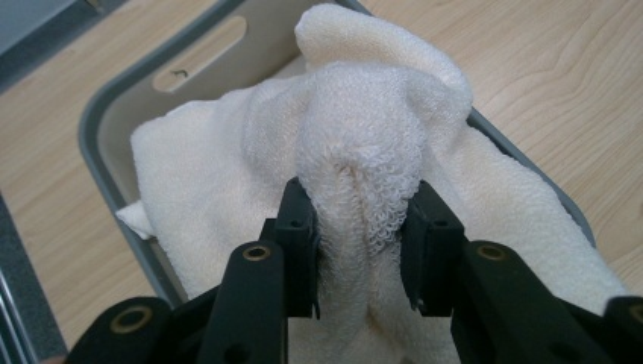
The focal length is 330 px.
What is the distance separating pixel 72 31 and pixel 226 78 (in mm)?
1274

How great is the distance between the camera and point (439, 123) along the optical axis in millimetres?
128

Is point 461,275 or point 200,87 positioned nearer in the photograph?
point 461,275

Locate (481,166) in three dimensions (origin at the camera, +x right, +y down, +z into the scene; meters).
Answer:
(0.064, -0.007, 0.132)

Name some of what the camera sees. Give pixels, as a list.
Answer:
- cream terry towel (226, 175)

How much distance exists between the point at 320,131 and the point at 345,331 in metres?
0.062

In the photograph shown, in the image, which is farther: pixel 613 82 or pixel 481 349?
pixel 613 82

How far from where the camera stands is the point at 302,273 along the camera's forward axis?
79 mm

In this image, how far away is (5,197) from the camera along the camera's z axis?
1.035ft

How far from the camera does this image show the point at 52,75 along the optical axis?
346mm

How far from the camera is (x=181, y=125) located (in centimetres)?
19.4

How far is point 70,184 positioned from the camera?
1.011ft

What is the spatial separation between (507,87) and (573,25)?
0.260 feet

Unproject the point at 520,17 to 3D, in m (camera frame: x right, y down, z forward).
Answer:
(0.172, -0.142, 0.281)

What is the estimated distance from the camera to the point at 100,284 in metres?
0.278

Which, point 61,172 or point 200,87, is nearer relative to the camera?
point 200,87

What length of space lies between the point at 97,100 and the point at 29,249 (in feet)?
0.605

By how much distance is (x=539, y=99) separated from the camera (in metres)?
0.262
